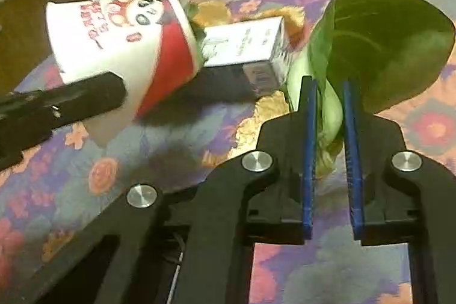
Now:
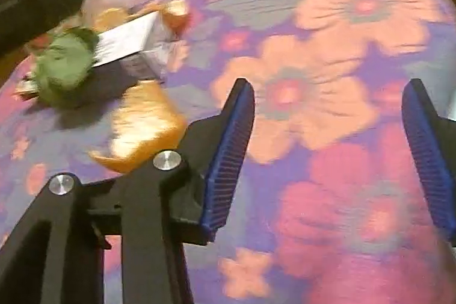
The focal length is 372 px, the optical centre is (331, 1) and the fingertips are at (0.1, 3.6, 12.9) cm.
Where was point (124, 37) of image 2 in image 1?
[241, 38]
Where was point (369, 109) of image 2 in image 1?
out of view
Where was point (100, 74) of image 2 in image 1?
[211, 74]
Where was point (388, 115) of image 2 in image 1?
out of view
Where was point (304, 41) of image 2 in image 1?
[448, 76]
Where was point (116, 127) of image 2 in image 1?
[239, 136]
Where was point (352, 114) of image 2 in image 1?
out of view
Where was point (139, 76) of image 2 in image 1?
[258, 84]
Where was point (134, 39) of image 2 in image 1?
[257, 44]
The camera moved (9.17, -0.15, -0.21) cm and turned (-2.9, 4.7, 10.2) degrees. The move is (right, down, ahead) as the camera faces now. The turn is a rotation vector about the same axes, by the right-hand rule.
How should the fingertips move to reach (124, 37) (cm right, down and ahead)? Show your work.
Same point in image 1: (241, 38)
Lens distortion: too large to triangulate
Depth ~ 28.7 cm
Right of the camera ~ -18.0 cm
Down from the camera ~ 3.1 cm
From the fingertips = (right, down, depth) - fingertips = (-18.0, 3.1, 28.7) - (0.1, 3.6, 12.9) = (-18.1, -0.5, 15.8) cm
Between the fingers? no
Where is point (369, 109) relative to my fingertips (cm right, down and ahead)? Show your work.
Same point in image 1: out of view, so can't triangulate
Depth ~ 20.8 cm
Right of the camera ~ 2.2 cm
Down from the camera ~ 6.2 cm
From the fingertips = (right, down, depth) - fingertips = (2.2, 6.2, 20.8) - (0.1, 3.6, 12.9) = (2.1, 2.6, 7.9) cm
Between the fingers? no
